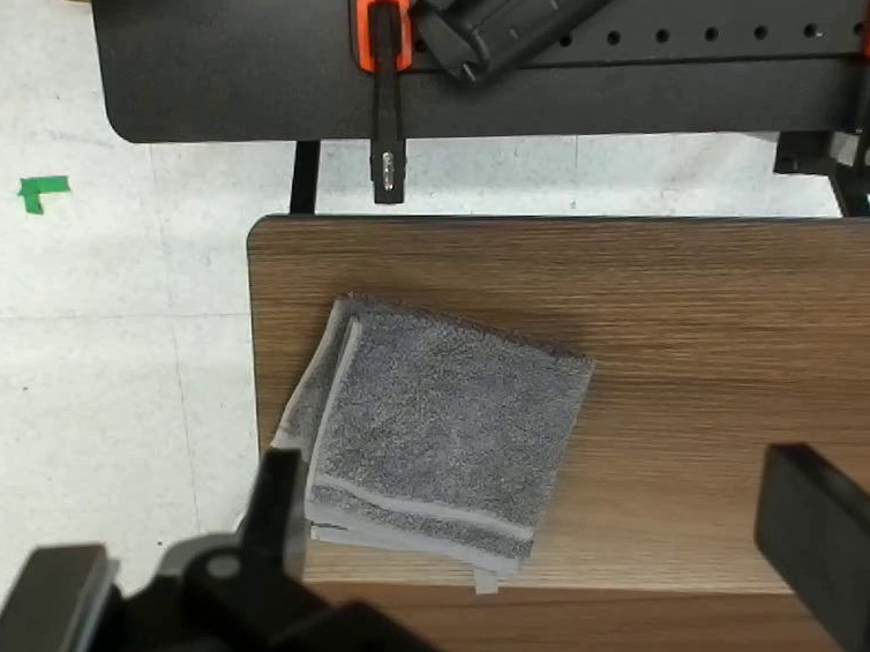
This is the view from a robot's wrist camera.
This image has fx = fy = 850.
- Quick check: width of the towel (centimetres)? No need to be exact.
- 18 centimeters
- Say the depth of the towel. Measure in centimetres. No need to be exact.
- 55 centimeters
